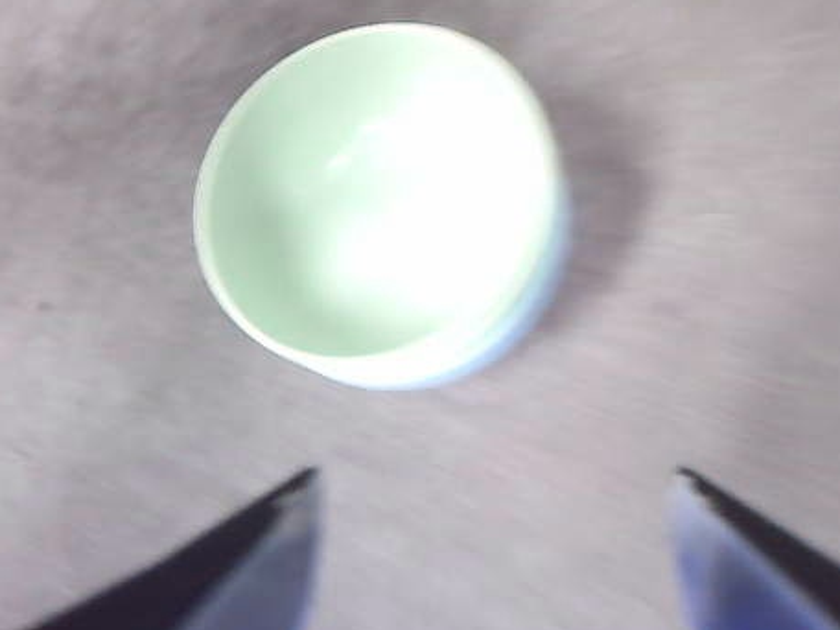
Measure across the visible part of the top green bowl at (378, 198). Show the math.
True span ≈ 14.8 cm
Edge pixels: (380, 24), (380, 389)
Span in pixels = 389 − 24 = 365 px
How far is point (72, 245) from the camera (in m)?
0.421
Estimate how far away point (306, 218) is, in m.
0.371
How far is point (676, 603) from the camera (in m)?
0.331
